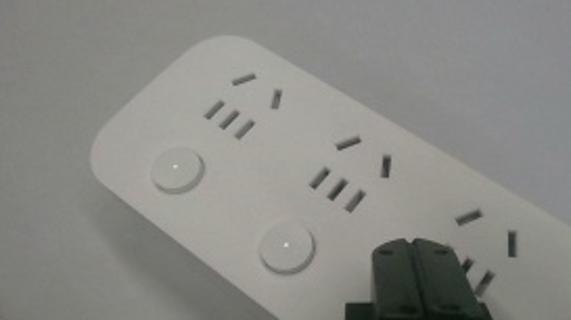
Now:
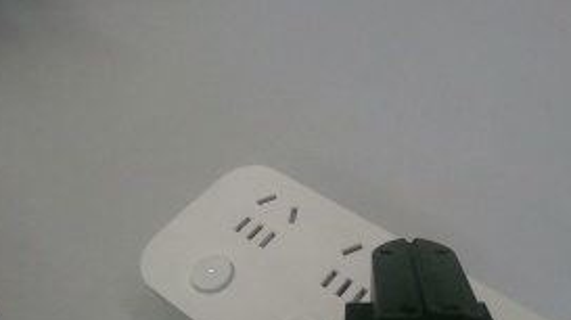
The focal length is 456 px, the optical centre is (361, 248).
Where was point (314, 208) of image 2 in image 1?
[302, 91]
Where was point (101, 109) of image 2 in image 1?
out of view
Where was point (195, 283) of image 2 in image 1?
[157, 181]
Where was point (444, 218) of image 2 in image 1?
[460, 109]
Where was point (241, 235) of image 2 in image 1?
[213, 123]
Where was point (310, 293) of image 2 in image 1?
[296, 196]
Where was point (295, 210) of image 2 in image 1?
[279, 93]
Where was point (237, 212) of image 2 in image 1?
[208, 94]
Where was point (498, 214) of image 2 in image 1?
[525, 105]
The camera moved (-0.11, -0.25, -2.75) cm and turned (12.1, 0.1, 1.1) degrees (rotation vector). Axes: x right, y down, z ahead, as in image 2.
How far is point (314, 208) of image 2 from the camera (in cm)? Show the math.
In image 1: (302, 91)
Lens distortion: small
Corrected for the turn = (302, 91) rotated by (-12.1, -0.1, -1.1) degrees = (302, 194)
Disparity in y = 194 − 208 = -14 px
Pixels from centre = 194 − 248 = -54 px
Depth = (focal length × move down − pixels from centre × move ahead) / disparity = (456 × (-0.25) − (-54) × (-2.75)) / (-14) = (-114 − 148.5) / (-14) = -262.5 / (-14) = 18.8 cm
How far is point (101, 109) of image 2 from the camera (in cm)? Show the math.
In image 1: out of view, so can't triangulate
Depth ≈ 25.8 cm
